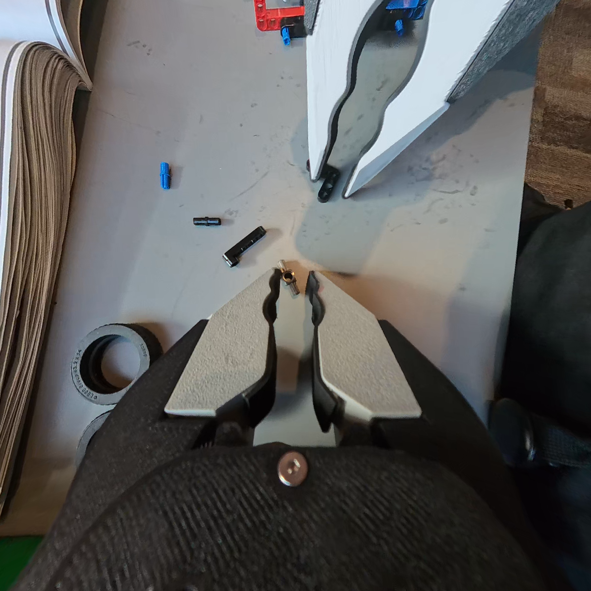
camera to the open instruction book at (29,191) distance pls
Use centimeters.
13.2 cm.

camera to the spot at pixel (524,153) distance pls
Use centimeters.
16.9 cm.

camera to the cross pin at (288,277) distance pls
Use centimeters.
15.4 cm.

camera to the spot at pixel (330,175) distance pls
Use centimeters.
16.0 cm.

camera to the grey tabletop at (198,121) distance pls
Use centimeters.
16.8 cm.

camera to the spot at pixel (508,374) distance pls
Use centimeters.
14.4 cm.

